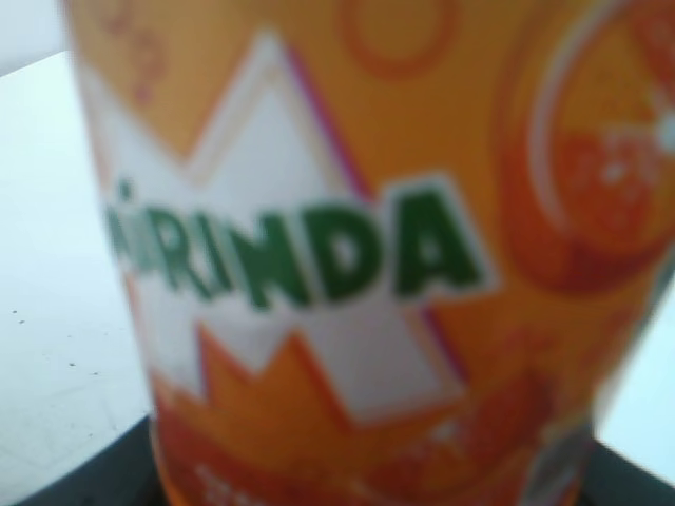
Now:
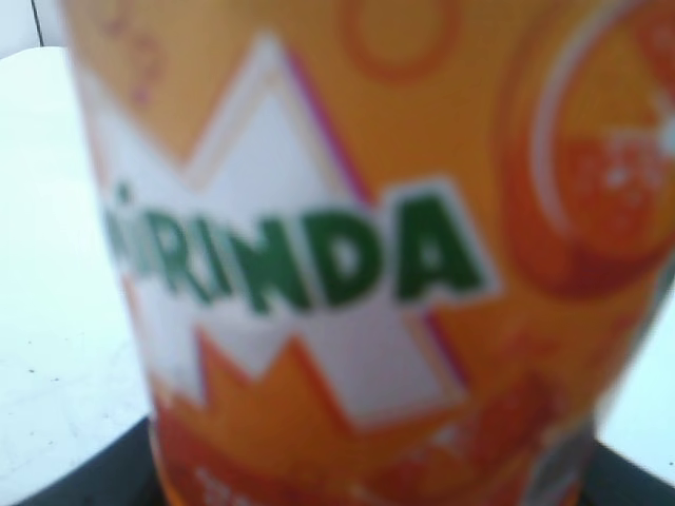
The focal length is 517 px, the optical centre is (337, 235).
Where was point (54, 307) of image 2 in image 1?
[92, 303]
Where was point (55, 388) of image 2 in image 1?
[94, 382]
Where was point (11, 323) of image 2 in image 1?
[51, 317]
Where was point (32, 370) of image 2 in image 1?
[72, 364]
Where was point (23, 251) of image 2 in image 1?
[62, 248]
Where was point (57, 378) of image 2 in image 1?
[96, 372]
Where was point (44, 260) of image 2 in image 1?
[82, 257]
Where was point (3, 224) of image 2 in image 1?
[42, 221]
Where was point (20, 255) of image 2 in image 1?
[59, 252]
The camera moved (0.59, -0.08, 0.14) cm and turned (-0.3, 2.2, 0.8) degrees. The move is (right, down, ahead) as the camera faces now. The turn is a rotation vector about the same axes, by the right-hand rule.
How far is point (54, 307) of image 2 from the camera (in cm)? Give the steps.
Match in image 1: (92, 303)
Lens distortion: small
Without the rotation = (92, 303) rotated by (0.3, -2.2, -0.8) degrees = (68, 305)
Disparity in x = 68 - 54 = 14 px
Pixels from centre = 68 - 337 = -269 px
Depth = (focal length · move right - pixels from centre · move ahead) / disparity = (517 · 0.59 - (-269) · 0.14) / 14 = (305.03 - (-37.66)) / 14 = 342.69 / 14 = 24.5 cm
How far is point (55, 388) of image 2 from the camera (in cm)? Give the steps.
Match in image 1: (94, 382)
Lens distortion: small
Without the rotation = (94, 382) rotated by (0.3, -2.2, -0.8) degrees = (72, 385)
Disparity in x = 72 - 55 = 17 px
Pixels from centre = 72 - 337 = -265 px
Depth = (focal length · move right - pixels from centre · move ahead) / disparity = (517 · 0.59 - (-265) · 0.14) / 17 = (305.03 - (-37.1)) / 17 = 342.13 / 17 = 20.1 cm
